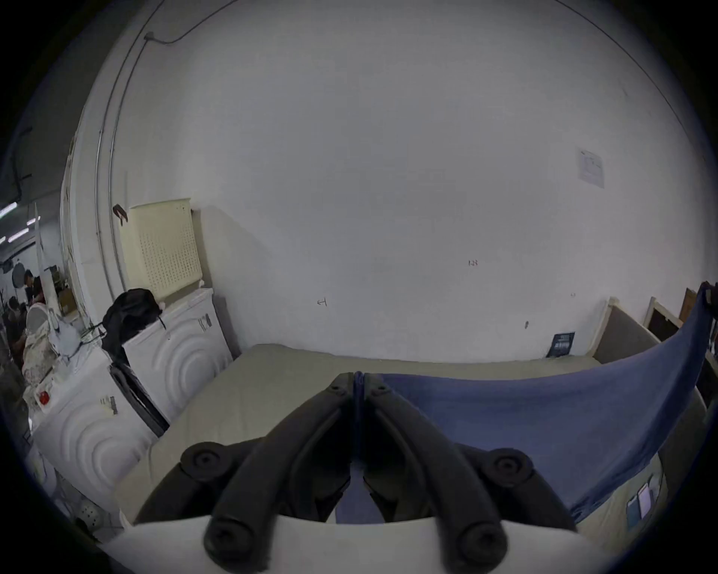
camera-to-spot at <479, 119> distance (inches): 22
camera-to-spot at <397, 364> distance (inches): 36
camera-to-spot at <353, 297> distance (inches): 36
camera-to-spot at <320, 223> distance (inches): 32
